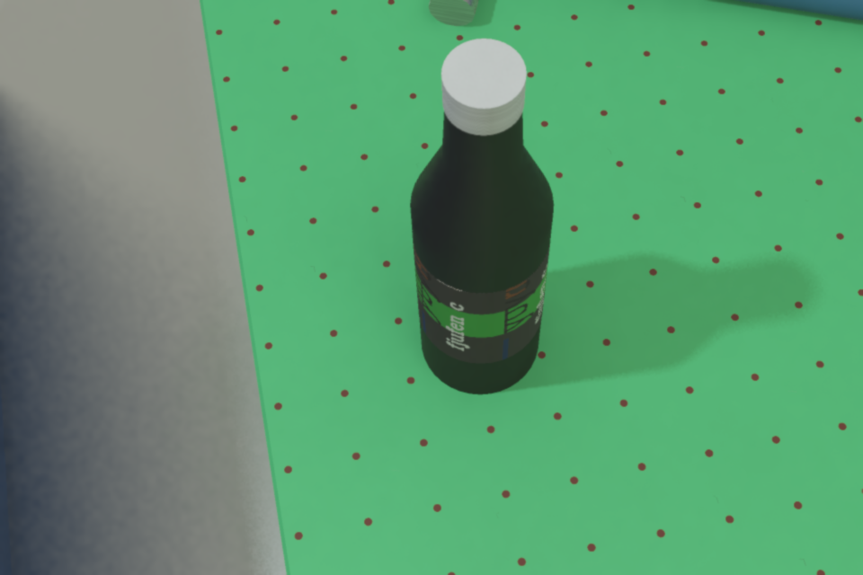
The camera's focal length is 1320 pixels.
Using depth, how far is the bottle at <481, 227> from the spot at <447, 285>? 0.046 m
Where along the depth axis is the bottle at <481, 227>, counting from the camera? 0.523 m
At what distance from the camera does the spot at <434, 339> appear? 0.624 m
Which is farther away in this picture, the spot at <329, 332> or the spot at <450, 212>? the spot at <329, 332>
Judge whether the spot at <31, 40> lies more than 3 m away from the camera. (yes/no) no
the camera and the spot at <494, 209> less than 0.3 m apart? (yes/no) no
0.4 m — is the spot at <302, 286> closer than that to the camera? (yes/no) no
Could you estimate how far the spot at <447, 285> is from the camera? 0.561 m
